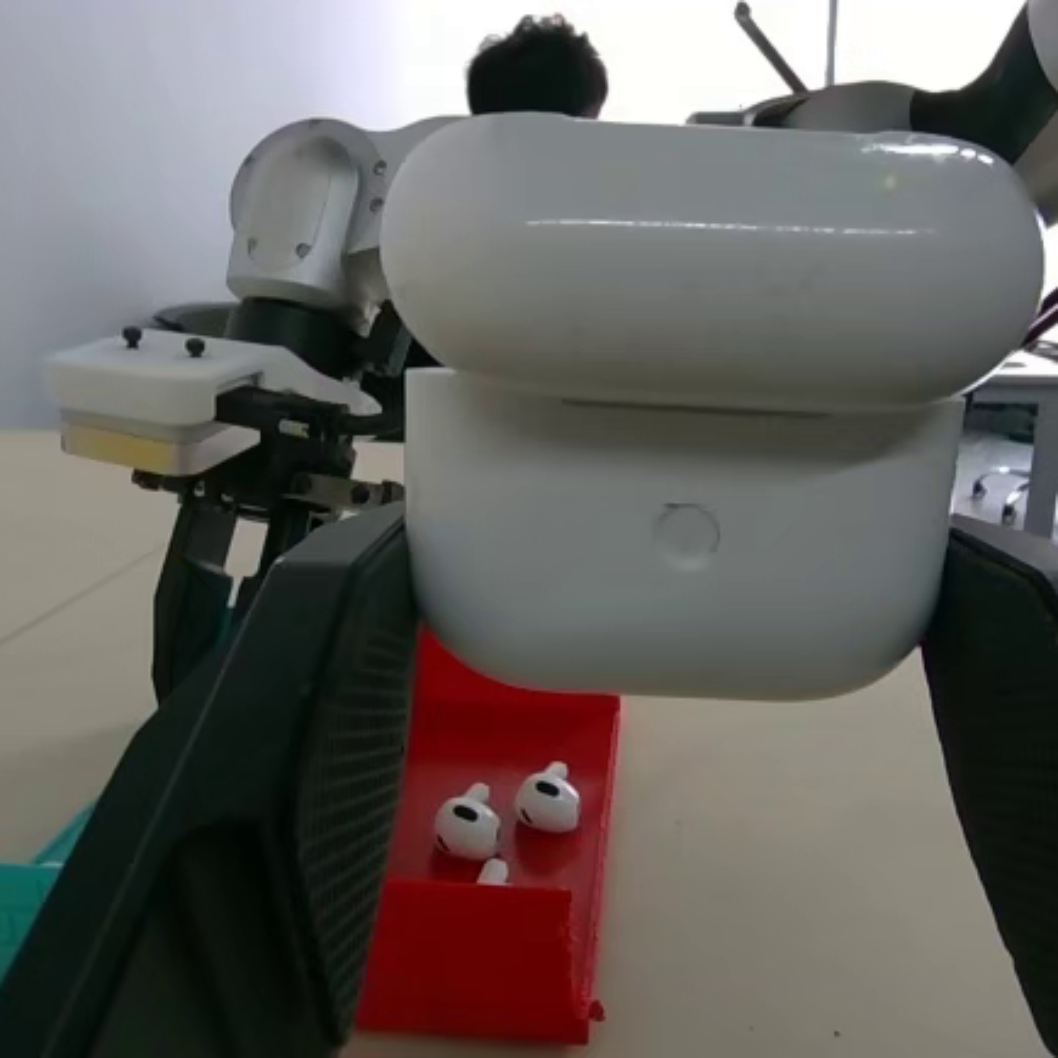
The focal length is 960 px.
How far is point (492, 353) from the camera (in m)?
0.08
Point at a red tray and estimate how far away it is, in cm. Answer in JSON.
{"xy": [473, 959], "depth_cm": 18.8}
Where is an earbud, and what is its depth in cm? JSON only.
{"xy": [548, 801], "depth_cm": 25.8}
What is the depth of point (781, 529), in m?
0.08
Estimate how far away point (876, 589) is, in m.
0.08
